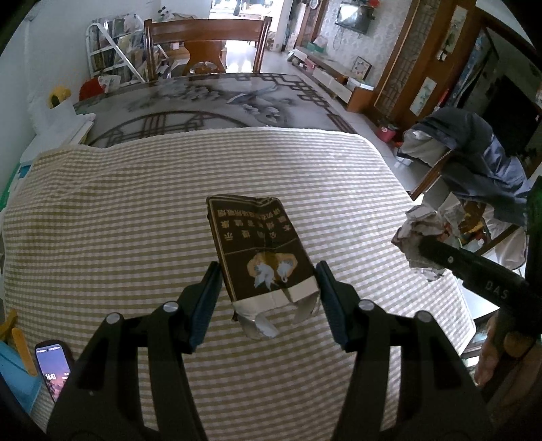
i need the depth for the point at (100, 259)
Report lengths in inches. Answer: Approx. 7.3 in.
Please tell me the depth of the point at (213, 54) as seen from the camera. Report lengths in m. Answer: Approx. 0.524 m.
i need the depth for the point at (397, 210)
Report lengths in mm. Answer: Approx. 321 mm.
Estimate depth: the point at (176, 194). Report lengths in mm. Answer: Approx. 258 mm.
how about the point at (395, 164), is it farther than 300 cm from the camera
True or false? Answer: False.
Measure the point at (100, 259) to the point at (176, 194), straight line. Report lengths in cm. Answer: Approx. 13.5 cm.
